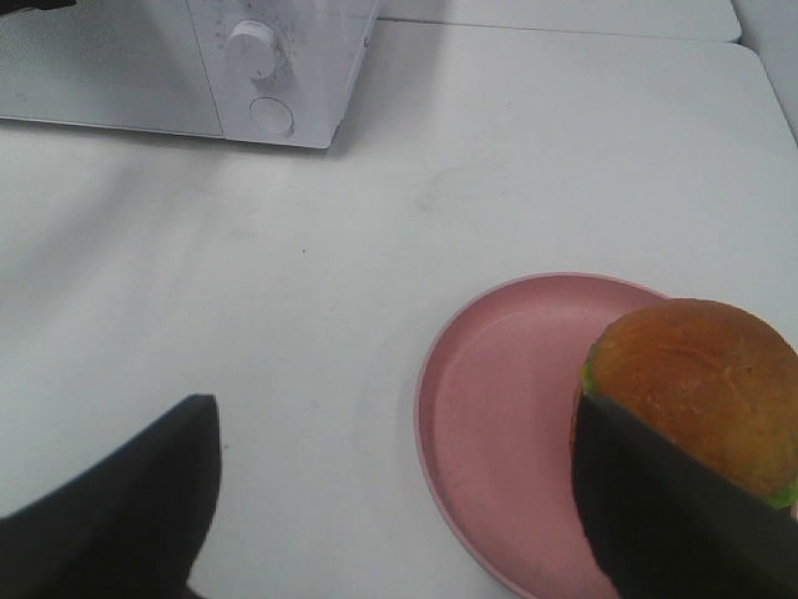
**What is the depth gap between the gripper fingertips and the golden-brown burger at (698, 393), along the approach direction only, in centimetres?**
About 12.3 cm

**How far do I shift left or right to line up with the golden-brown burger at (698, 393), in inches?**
Right by 5.0 in

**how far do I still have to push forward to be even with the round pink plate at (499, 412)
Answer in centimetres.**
About 21.8 cm

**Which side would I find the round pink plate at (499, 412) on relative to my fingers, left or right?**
Right

